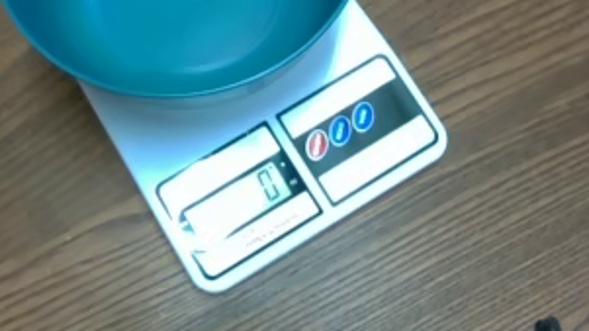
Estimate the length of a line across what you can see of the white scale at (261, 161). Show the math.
True size: about 14.9 cm
Opposite edges: (144, 194), (389, 51)
Size in pixels = sqrt((389 - 144)^2 + (194 - 51)^2) = 284 px
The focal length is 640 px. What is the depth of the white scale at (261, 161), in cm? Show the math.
Depth = focal length * true size / size in pixels = 640 * 14.9 / 284 = 33.6 cm
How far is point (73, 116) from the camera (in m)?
0.361
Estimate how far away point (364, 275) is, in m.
0.327
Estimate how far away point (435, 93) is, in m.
0.353
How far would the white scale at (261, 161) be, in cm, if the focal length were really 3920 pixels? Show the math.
Depth = focal length * true size / size in pixels = 3920 * 14.9 / 284 = 205.7 cm
